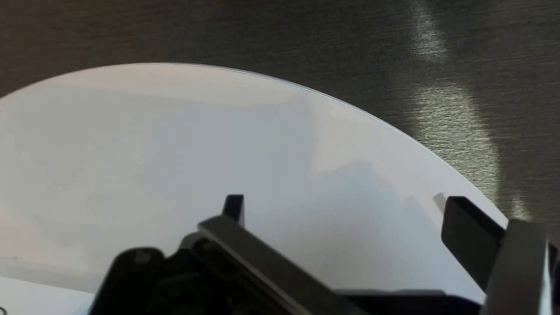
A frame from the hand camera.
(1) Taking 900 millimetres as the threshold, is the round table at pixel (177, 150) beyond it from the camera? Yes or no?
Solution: no
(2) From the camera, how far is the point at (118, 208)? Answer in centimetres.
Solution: 45.5 centimetres from the camera.
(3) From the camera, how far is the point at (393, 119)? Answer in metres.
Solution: Somewhere near 1.087 metres.
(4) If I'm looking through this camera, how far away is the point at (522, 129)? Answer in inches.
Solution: It's roughly 40.9 inches from the lens.
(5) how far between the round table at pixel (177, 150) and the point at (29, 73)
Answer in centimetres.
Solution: ~112.0 centimetres
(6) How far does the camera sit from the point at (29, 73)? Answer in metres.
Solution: The camera is 1.227 metres from the point at (29, 73).
